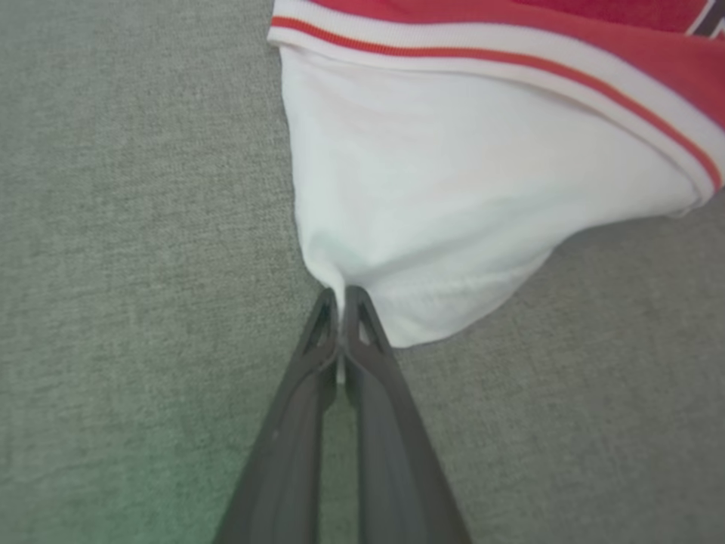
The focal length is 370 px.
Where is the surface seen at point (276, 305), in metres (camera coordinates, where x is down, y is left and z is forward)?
(0.010, 0.024, 0.102)

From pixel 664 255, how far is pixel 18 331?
0.200 meters

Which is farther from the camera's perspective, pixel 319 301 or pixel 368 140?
pixel 368 140

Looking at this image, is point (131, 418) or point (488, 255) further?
point (488, 255)

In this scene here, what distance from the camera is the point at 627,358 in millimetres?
112

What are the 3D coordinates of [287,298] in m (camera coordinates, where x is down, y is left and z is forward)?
(0.008, 0.022, 0.103)

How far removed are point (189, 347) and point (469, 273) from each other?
83 millimetres

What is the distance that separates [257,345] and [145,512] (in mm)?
49

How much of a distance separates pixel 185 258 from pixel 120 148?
0.047 m

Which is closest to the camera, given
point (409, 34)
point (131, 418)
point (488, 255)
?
point (131, 418)

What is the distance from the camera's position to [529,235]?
0.369ft

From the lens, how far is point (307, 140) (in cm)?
11.8

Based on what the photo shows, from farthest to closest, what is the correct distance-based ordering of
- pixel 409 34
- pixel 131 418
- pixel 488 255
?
pixel 409 34 > pixel 488 255 > pixel 131 418

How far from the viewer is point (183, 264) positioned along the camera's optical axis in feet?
0.336

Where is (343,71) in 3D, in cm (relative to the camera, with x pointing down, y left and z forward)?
(-7.1, 0.7, 13.1)

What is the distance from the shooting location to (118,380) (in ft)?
0.296

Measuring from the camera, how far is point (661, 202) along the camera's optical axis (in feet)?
0.389

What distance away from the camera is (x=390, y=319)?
0.106m

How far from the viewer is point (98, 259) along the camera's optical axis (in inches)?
3.94

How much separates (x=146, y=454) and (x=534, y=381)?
0.349 feet

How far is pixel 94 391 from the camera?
0.290ft

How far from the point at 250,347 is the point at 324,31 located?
0.115 metres

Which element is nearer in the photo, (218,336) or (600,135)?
(218,336)
